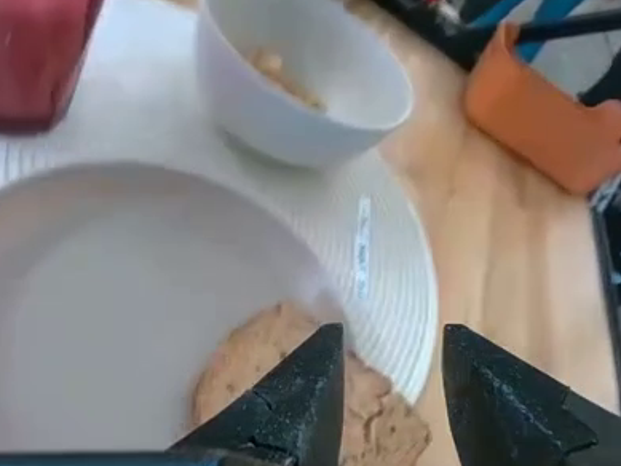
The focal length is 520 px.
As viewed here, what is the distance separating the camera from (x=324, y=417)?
0.240 ft

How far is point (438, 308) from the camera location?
0.347 metres

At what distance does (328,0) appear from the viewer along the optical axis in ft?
1.249

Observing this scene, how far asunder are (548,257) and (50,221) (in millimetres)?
404

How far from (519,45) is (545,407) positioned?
673 mm

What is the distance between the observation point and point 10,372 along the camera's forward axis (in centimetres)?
20.3

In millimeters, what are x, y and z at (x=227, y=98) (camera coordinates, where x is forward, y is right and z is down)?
(305, -47, -77)

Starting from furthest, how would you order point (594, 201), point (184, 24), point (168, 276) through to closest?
point (594, 201) > point (184, 24) > point (168, 276)

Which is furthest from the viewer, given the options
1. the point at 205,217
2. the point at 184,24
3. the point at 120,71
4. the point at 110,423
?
the point at 184,24

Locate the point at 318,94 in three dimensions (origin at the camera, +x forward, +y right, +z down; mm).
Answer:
(406, 7, -107)

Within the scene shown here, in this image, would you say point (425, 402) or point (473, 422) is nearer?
point (473, 422)

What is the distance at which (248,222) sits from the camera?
309 mm

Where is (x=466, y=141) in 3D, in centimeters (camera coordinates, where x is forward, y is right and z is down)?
(53.0, 16.3, -9.5)

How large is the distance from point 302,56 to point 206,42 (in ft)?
0.382

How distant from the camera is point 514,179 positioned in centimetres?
53.2

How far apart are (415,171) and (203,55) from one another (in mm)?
212

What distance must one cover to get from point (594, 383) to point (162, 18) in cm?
43.0

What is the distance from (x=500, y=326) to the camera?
36.8 cm

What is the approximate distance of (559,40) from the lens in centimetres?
62.8

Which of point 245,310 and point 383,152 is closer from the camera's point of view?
point 245,310

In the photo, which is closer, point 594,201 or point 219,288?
point 219,288

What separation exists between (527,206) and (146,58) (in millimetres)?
371

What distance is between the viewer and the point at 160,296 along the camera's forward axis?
25.4cm
